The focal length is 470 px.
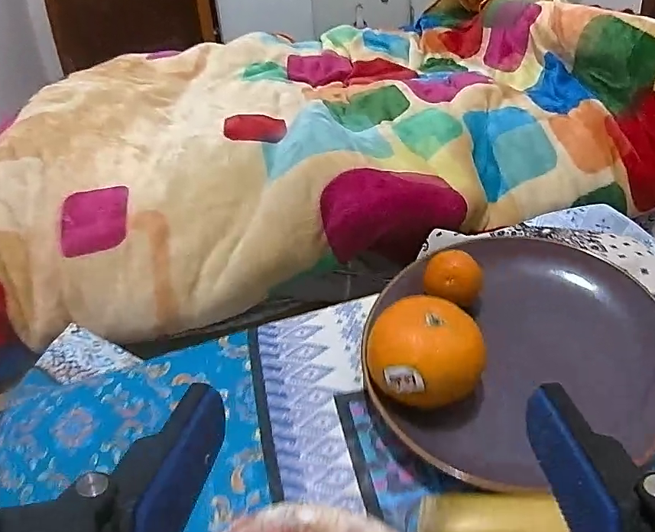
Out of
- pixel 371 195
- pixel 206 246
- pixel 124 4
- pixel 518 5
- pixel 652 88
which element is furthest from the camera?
pixel 124 4

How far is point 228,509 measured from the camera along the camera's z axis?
0.728ft

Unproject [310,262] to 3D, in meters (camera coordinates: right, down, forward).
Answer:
(-0.016, -0.004, 0.460)

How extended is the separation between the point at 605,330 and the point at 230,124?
501 millimetres

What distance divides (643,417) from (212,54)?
91.1 centimetres

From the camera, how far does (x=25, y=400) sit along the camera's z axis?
29.2 cm

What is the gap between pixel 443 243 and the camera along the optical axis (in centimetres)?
44.3

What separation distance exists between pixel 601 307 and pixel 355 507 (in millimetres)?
204

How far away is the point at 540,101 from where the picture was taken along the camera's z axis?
2.009ft

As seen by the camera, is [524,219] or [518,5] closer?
[524,219]

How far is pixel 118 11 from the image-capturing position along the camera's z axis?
209.7cm

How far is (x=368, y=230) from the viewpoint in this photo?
446 millimetres

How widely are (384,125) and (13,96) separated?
2114mm

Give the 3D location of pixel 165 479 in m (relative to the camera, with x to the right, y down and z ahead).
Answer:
(-0.030, 0.038, 0.076)

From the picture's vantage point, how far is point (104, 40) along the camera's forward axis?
7.151ft

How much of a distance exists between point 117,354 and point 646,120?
0.718m

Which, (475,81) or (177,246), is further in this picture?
(475,81)

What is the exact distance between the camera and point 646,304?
256mm

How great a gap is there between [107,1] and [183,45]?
529mm

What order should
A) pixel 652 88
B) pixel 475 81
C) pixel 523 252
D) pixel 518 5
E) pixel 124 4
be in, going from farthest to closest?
pixel 124 4 > pixel 518 5 > pixel 475 81 > pixel 652 88 > pixel 523 252

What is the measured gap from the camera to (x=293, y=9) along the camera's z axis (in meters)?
1.780

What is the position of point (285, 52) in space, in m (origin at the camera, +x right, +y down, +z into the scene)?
(-0.092, -0.430, 0.879)

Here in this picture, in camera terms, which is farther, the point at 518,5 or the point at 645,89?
the point at 518,5
